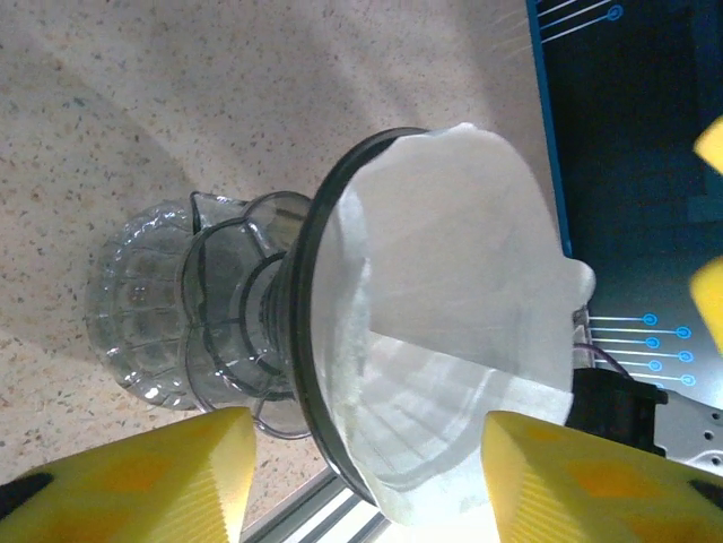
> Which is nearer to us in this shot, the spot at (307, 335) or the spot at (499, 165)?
the spot at (307, 335)
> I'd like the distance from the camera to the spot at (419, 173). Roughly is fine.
122 mm
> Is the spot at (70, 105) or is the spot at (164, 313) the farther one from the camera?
the spot at (70, 105)
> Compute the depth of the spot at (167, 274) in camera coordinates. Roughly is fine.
182 mm
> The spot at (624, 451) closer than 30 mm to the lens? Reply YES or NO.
NO
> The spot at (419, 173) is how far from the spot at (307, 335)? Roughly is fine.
58 mm
